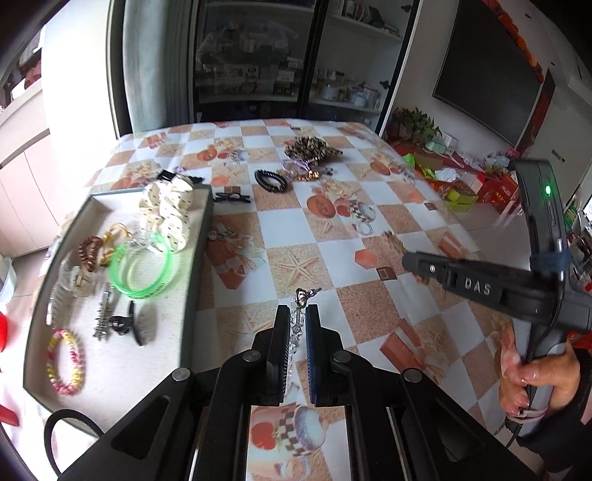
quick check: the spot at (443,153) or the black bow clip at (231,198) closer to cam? I'd say the black bow clip at (231,198).
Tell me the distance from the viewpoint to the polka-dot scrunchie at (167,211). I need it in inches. It's about 8.5 in away.
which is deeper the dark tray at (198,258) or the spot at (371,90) Probably the spot at (371,90).
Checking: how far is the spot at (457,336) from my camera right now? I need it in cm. Roughly 22.1 cm.
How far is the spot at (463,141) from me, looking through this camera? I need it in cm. About 150.5 cm.
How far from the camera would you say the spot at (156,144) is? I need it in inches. The camera is 15.7 in from the spot at (156,144).
